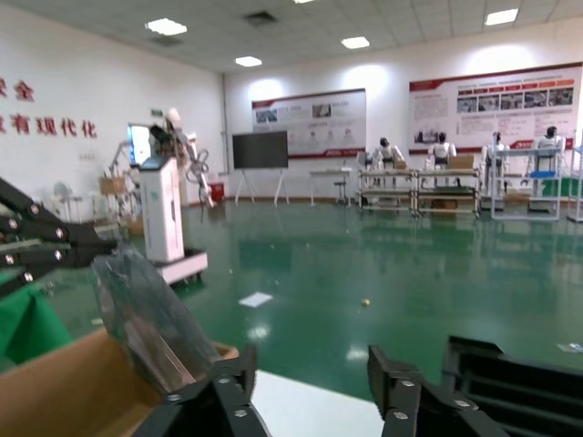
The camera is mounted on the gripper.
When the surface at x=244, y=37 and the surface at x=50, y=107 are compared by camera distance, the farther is the surface at x=244, y=37.
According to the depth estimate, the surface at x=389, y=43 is six hundred thirty-seven centimetres from the camera.
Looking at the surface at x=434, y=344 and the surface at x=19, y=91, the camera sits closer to the surface at x=434, y=344.
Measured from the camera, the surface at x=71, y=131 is five hundred thirty-nine centimetres away.
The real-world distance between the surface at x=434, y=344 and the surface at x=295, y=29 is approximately five hundred thirty-five centimetres.
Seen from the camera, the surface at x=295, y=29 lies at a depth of five hundred seventy-seven centimetres.
